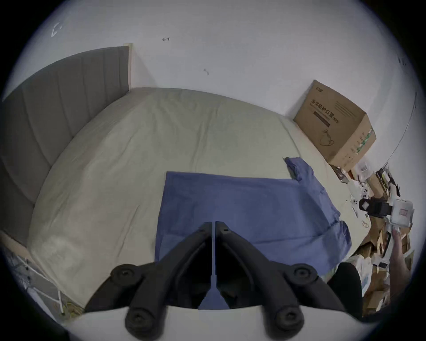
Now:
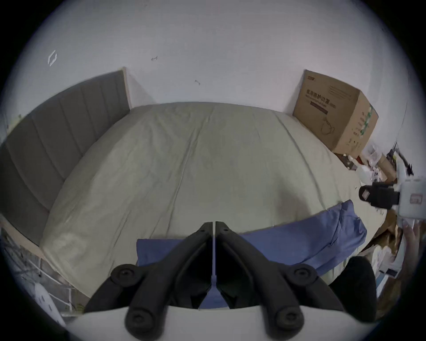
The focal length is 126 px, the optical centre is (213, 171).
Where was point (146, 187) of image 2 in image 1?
[152, 183]
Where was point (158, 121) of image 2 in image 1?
[162, 106]
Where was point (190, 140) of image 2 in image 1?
[198, 133]
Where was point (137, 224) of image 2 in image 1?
[143, 227]
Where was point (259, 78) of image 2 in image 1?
[269, 78]
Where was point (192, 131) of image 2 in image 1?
[199, 123]
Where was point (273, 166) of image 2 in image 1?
[278, 172]
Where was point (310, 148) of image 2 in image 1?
[309, 157]
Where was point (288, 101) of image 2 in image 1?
[292, 106]
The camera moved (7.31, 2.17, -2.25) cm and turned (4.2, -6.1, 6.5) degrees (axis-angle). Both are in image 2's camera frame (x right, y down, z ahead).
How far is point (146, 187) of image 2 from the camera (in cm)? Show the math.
Match in image 1: (152, 183)
Lens distortion: too large to triangulate
Estimated depth ≈ 31.8 cm
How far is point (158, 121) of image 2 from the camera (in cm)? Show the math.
Match in image 1: (162, 106)
Lens distortion: too large to triangulate
Estimated depth ≈ 62.4 cm
